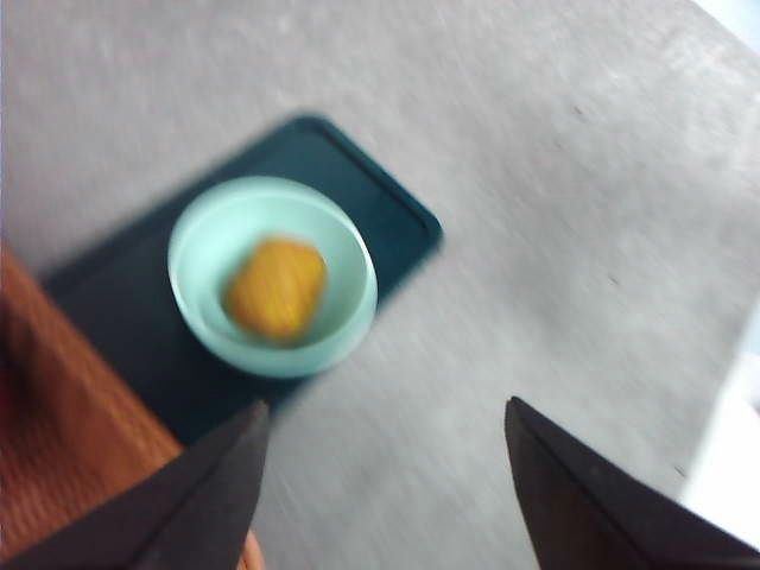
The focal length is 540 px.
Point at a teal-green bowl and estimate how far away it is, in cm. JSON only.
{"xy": [244, 210], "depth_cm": 36.0}
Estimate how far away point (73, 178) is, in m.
0.381
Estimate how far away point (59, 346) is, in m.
0.274
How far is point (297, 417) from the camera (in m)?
0.354
